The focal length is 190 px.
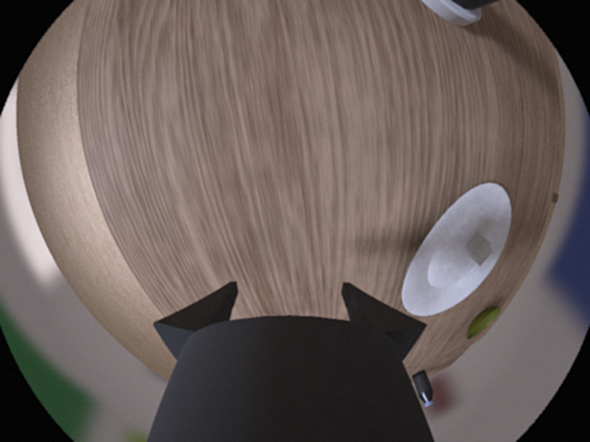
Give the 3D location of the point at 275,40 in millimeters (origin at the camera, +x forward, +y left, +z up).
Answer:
(92, 14, 123)

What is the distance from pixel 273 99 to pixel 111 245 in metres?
2.046

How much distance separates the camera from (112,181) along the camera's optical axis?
0.130m

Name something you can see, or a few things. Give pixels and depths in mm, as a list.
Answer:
- block [478, 249]: 148 mm
- bowl [484, 322]: 277 mm
- bottle [423, 387]: 348 mm
- plate [451, 258]: 174 mm

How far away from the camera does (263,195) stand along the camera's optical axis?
0.143m

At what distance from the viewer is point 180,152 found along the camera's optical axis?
0.125 metres

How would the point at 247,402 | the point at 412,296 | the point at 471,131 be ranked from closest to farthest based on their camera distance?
the point at 247,402, the point at 471,131, the point at 412,296

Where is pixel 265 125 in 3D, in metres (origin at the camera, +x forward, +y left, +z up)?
(0.120, 0.020, 0.065)

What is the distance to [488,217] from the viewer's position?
0.150 m

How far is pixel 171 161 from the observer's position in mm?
128

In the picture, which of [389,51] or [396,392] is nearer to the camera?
[396,392]

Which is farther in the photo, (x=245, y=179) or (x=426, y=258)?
(x=426, y=258)

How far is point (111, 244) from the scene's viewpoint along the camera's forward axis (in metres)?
1.216

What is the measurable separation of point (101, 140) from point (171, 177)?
0.100 meters

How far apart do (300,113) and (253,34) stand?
7.2cm

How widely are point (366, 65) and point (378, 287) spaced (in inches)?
8.21

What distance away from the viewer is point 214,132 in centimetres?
12.0

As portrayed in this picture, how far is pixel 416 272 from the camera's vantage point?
0.166 m
